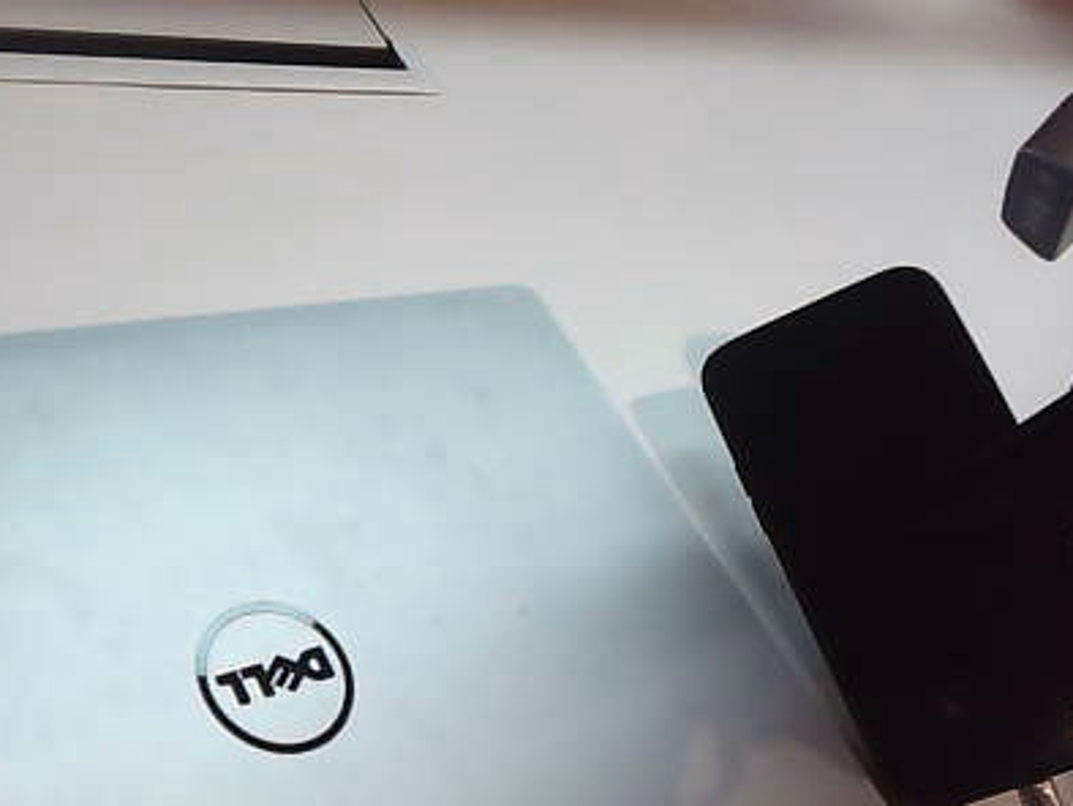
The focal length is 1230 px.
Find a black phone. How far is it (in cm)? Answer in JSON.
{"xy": [973, 641], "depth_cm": 36.8}
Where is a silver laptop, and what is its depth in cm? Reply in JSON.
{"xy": [319, 614], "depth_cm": 31.5}
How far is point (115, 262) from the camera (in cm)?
39.1
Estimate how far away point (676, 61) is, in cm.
64.6
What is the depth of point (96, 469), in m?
0.314
